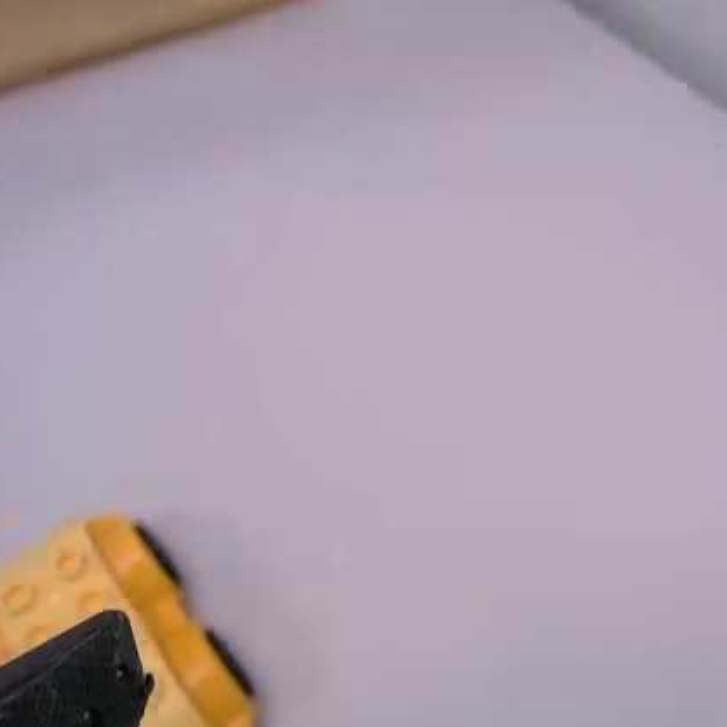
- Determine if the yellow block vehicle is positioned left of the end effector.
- Yes.
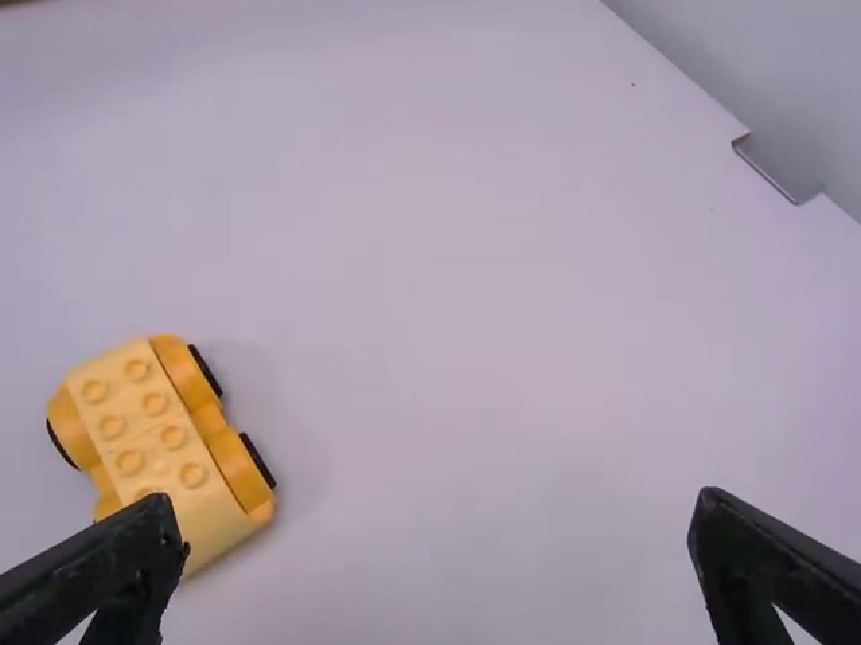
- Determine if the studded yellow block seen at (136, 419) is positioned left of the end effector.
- Yes.
